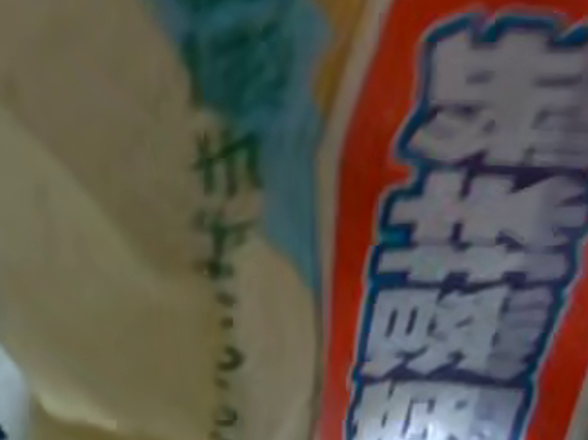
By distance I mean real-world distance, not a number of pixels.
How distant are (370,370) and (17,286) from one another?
0.143 ft

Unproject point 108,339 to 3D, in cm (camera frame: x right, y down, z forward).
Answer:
(-2.0, 1.3, 6.3)

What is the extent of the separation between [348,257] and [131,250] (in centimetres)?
2.5

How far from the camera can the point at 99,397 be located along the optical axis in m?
0.066

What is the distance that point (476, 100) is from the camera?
0.065 metres

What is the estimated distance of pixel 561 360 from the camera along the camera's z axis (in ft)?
0.265

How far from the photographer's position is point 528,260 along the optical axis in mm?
74

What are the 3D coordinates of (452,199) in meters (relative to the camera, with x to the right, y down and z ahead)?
(0.018, -0.002, 0.069)

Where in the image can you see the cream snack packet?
[228,271]

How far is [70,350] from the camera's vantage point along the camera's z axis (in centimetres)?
6.5

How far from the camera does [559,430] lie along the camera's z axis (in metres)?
0.085

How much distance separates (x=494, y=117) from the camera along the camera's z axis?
0.067 m

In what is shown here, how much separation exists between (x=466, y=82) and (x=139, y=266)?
39mm

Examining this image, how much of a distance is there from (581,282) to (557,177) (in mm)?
16

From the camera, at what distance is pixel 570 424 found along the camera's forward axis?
8.5 cm
